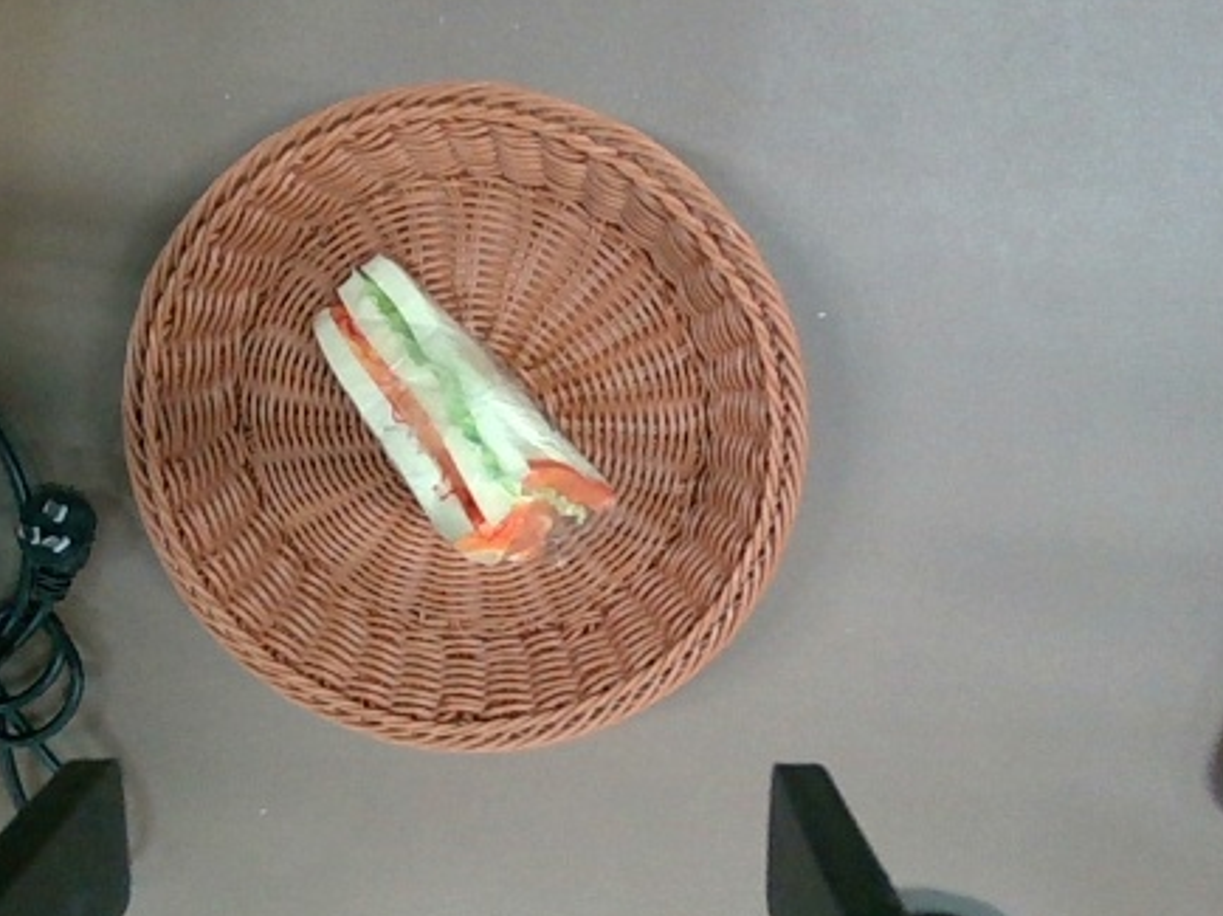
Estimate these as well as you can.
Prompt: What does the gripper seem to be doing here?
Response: It seems to be picking up a sandwich from a basket or placing one in it.

Prompt: Camera distance of the reddish-brown wicker basket seen at (731, 373)? (in cm) Digits only.
Response: 47.5

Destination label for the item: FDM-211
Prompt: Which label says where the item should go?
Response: FDM-211

Prompt: Set the gripper width for the reddish-brown wicker basket seen at (731, 373): how wide is it? (in cm) Digits only.
Response: 29.1

Prompt: The reddish-brown wicker basket seen at (731, 373) to the sandwich seen at (452, 410), how far? (in cm) Digits only.
Response: 13.2

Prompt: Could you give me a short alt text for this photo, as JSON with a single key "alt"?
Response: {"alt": "A sandwich in a round wicker basket on a grey surface, seen from above between dark gripper fingers"}

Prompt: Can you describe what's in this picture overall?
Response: A wedge-shaped sandwich with green and red fillings lies in a round, reddish-brown wicker basket on a plain grey surface. A black cable with a plug is at the left edge, and two dark gripper fingers show at the bottom.

